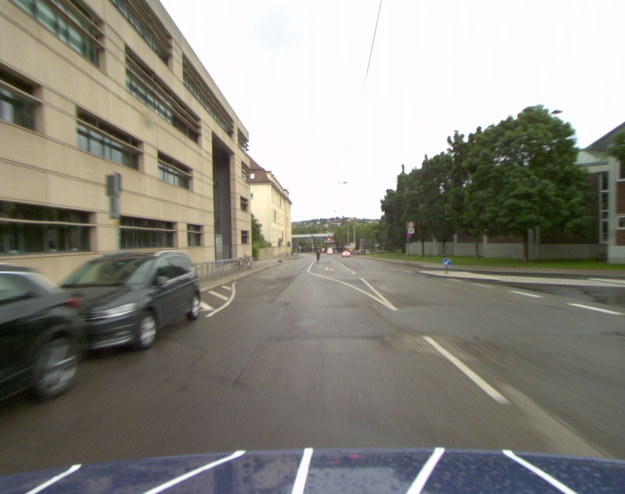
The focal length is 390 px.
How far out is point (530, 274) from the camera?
25.8m

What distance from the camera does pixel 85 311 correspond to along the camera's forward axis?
578 centimetres

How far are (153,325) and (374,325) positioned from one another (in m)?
5.38

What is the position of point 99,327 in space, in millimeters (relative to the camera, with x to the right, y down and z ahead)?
(-3110, 1185, 5635)

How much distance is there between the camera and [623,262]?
87.0 ft

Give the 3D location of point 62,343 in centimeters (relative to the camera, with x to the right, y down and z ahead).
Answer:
(-284, 109, 437)

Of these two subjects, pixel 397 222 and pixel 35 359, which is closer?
pixel 35 359

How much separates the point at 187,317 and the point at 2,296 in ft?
17.6

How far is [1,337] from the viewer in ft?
11.9

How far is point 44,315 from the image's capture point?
437 centimetres

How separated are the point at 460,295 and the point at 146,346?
1277 centimetres

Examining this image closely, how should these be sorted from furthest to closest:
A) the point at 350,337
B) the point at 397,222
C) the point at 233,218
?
the point at 397,222 > the point at 233,218 > the point at 350,337

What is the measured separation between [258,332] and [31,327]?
15.0 ft

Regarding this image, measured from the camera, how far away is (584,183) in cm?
3030

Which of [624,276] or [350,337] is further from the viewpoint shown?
[624,276]

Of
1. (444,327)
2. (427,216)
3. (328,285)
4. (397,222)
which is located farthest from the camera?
(397,222)

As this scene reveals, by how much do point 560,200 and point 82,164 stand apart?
34166 millimetres

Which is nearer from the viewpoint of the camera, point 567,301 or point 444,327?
point 444,327

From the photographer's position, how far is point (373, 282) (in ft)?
71.4

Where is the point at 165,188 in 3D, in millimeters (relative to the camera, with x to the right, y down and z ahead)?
(-9082, -3600, 24108)

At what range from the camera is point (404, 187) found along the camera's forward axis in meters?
70.7

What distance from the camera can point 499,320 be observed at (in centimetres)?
1002

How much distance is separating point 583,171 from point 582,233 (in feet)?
31.1
